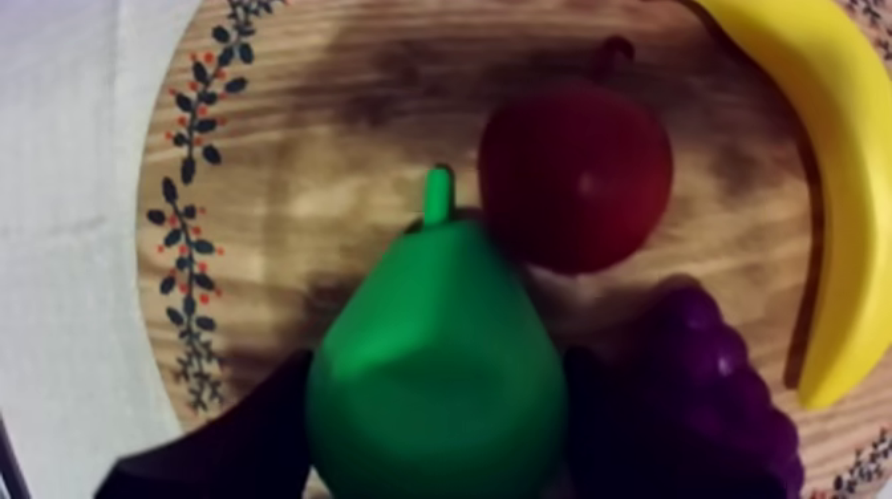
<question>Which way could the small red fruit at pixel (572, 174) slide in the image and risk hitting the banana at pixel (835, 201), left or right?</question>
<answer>right</answer>
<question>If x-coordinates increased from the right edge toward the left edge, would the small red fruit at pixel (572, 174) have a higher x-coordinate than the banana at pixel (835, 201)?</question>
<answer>yes</answer>
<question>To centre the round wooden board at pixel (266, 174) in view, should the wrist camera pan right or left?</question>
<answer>left</answer>
